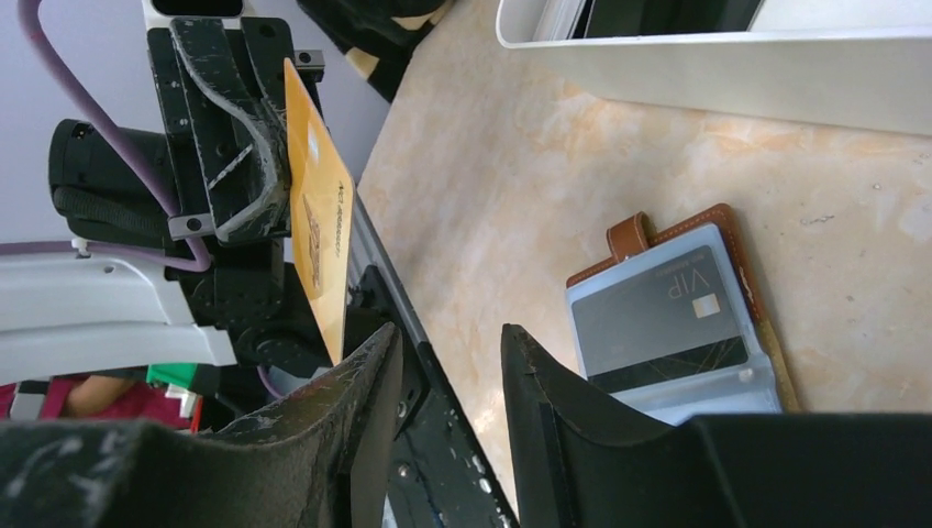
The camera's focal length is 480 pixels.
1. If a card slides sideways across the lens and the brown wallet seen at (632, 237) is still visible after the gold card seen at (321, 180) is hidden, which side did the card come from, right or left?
left
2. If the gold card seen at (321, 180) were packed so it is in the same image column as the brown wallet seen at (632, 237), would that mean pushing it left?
no
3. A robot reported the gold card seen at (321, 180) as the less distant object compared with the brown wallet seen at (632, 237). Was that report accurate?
yes
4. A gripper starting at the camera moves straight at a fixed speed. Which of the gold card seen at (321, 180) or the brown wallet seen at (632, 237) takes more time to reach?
the brown wallet
